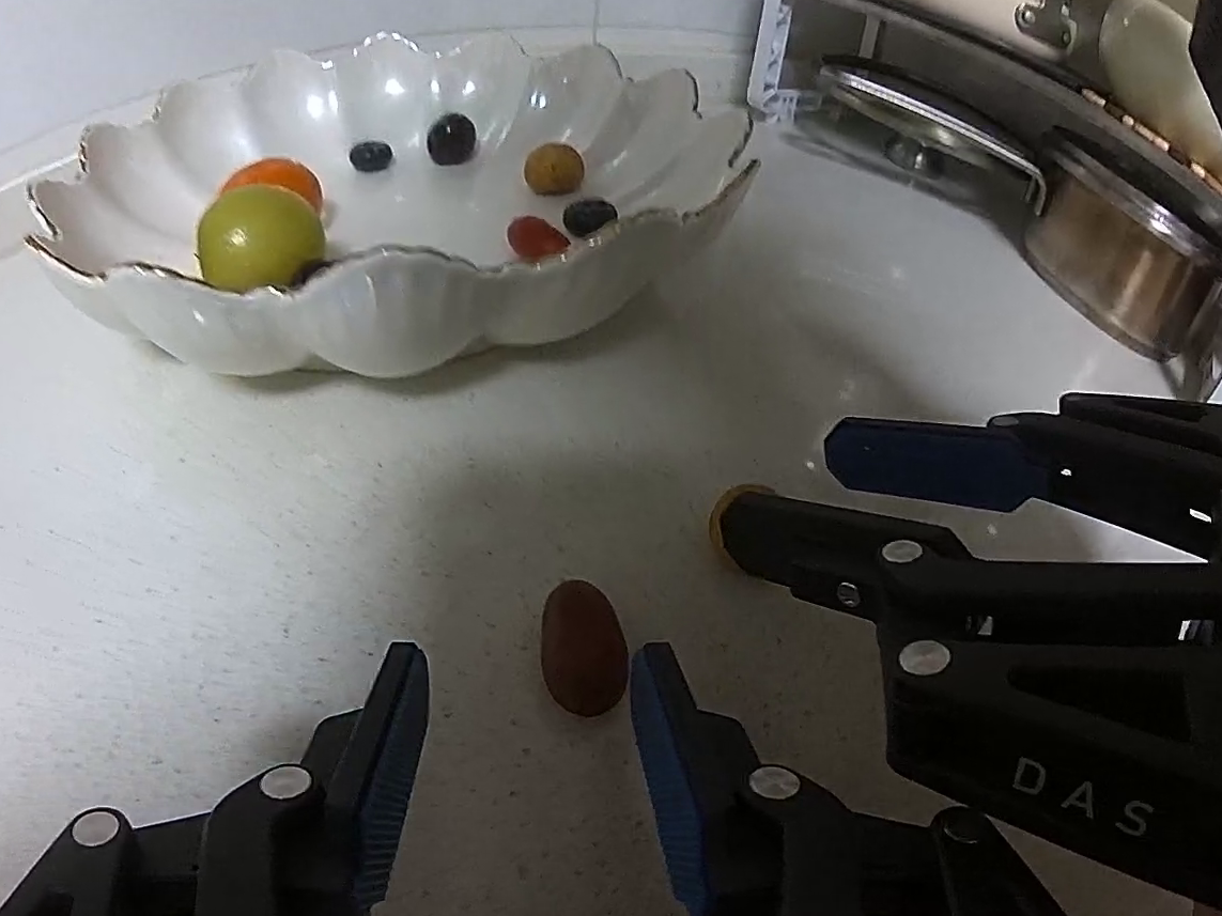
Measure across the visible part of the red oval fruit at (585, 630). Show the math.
True size ≈ 3.1 cm
Endpoints: (585, 580), (585, 718)
Size in pixels = 718 - 580 = 138 px
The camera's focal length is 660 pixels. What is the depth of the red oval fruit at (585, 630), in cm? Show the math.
Distance from the camera = focal length * true size / size in pixels = 660 * 3.1 / 138 = 14.8 cm
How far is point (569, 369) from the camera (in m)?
0.219
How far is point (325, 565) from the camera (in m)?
0.165
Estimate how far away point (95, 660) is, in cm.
14.1
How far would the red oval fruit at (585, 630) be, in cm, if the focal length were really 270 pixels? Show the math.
Distance from the camera = focal length * true size / size in pixels = 270 * 3.1 / 138 = 6.1 cm
